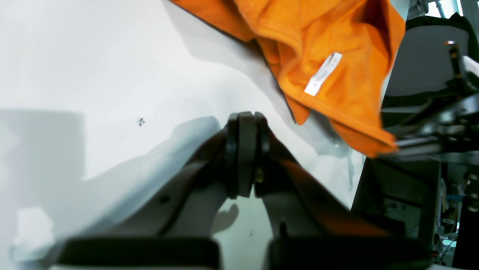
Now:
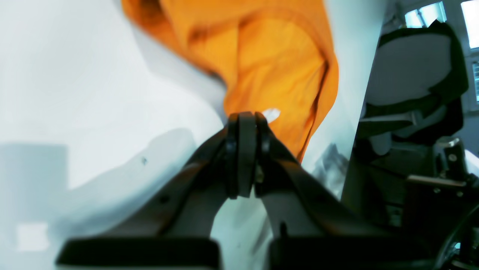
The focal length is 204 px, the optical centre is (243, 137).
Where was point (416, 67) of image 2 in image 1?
[438, 58]
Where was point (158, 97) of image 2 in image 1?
[164, 41]
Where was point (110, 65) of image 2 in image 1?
out of view
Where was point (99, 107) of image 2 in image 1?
[84, 41]
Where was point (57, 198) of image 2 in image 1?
[24, 159]
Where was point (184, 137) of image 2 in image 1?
[194, 98]
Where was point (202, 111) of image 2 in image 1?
[218, 68]
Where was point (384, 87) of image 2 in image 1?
[400, 78]
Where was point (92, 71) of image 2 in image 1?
out of view
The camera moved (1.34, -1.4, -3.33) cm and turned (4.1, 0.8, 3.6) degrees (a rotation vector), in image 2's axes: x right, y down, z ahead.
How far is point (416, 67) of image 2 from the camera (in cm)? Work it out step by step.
Same point in image 1: (438, 58)
Lens distortion: small
With the camera's turn undone = (438, 58) rotated by (-4.1, -0.8, -3.6) degrees = (423, 64)
Parallax in x = 423 − 416 = 7 px, too small to triangulate
Estimated depth ≈ 117.5 cm
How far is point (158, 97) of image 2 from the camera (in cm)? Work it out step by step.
Same point in image 1: (164, 41)
Lens distortion: small
With the camera's turn undone = (164, 41) rotated by (-4.1, -0.8, -3.6) degrees = (158, 63)
Parallax in y = 63 − 97 = -34 px
Pixels from centre = 63 − 137 = -74 px
Depth = (focal length × move down − pixels from centre × move ahead) / parallax = (204 × (-1.4) − (-74) × (-3.33)) / (-34) = (-285.6 − 246.42) / (-34) = -532.02 / (-34) = 15.6 cm
